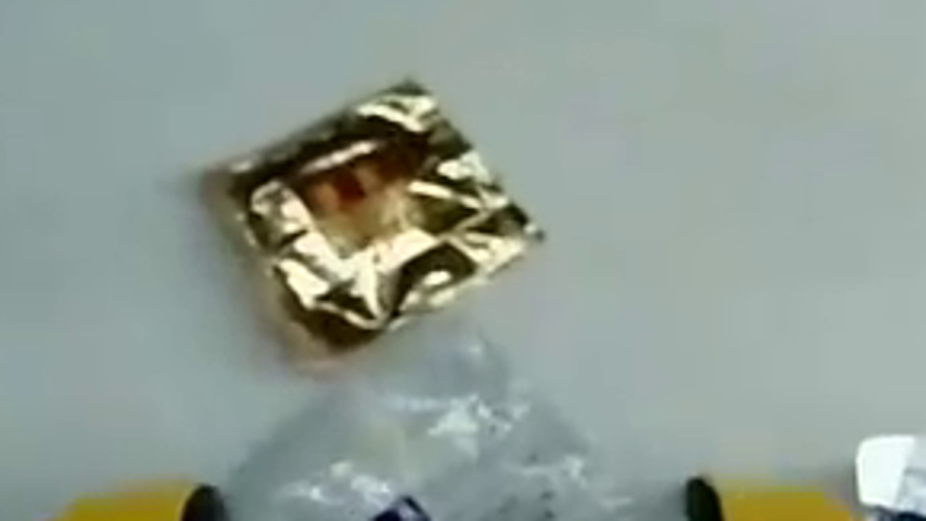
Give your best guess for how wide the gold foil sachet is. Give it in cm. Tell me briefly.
Around 6.1cm, I'd say.

